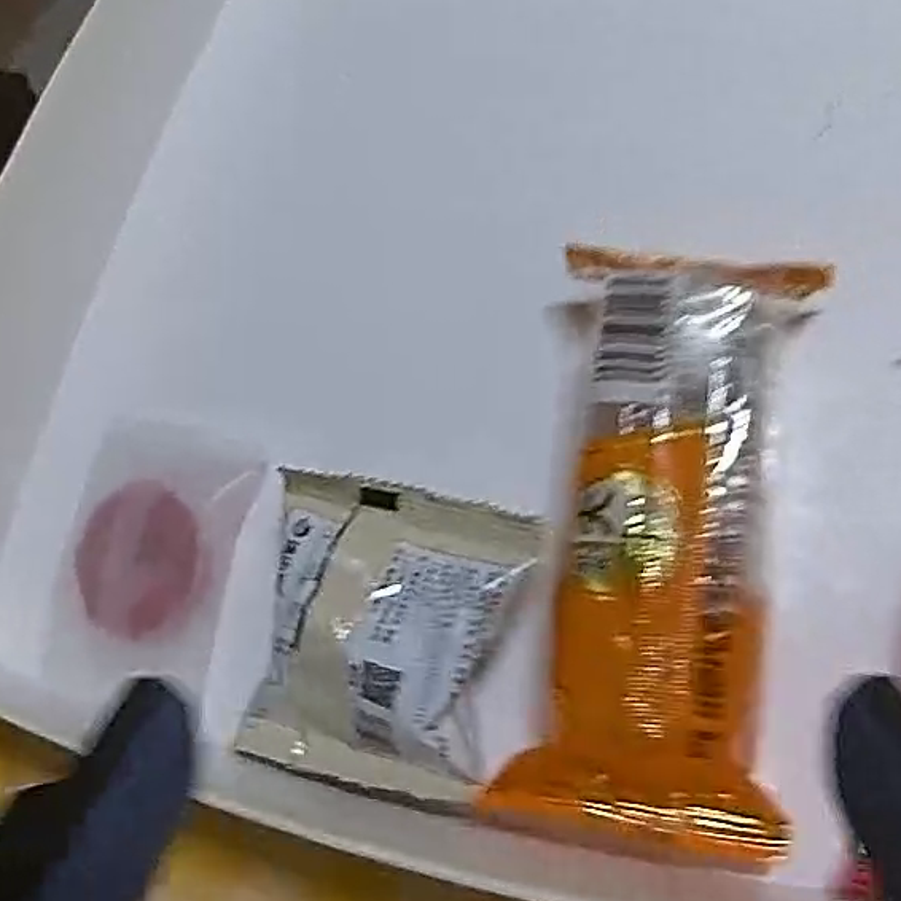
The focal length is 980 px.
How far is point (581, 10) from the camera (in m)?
0.284
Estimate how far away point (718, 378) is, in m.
0.195
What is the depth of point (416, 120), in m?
0.285
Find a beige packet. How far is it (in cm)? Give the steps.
Position in the image: (398, 586)
Edges: (351, 787), (418, 489)
Size in the image = √((418 - 351)² + (787 - 489)²) = 305 px
Physical size ≈ 6.9 cm
Depth = focal length · physical size / size in the image = 980 · 6.9 / 305 = 22.2 cm
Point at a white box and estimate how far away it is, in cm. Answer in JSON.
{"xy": [292, 198], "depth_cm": 28.7}
